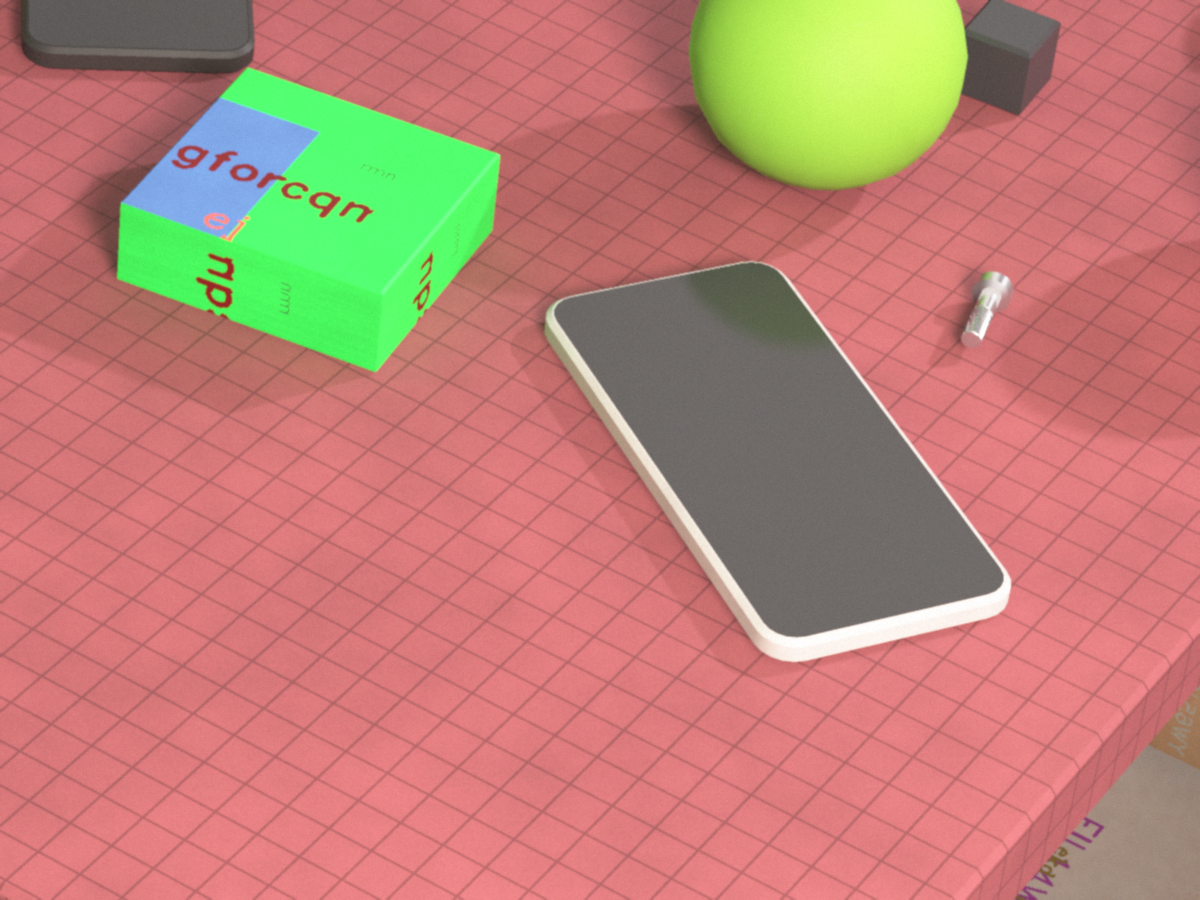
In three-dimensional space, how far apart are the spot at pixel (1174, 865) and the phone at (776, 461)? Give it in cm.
123 cm
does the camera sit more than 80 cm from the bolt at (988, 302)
yes
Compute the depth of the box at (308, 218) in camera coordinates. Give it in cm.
138 cm
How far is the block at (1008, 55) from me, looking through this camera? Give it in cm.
149 cm
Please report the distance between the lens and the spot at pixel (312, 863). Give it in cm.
122 cm
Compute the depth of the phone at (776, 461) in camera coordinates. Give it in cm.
135 cm
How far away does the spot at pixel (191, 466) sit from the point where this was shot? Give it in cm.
133 cm
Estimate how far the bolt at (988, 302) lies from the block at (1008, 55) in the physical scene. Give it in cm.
11 cm
